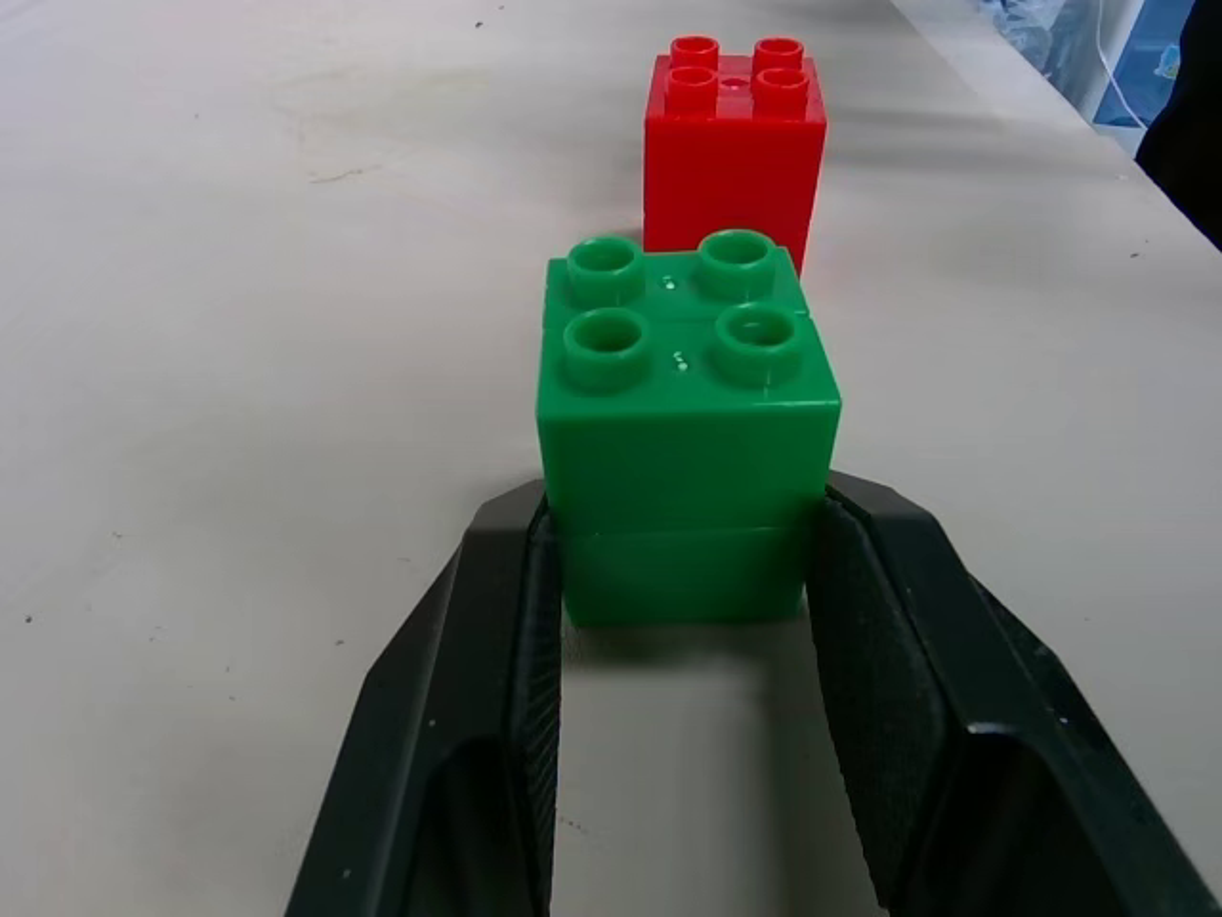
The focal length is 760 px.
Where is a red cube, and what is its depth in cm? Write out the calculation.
Pixel: (736, 123)
Opposite edges: (645, 135), (821, 156)
Apparent span = sqrt((821 - 645)^2 + (156 - 135)^2) = 177 px
Real span: about 3.1 cm
Depth = focal length * real span / apparent span = 760 * 3.1 / 177 = 13.3 cm
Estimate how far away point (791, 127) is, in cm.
12.7
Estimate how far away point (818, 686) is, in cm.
8.7
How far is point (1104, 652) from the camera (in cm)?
8.9
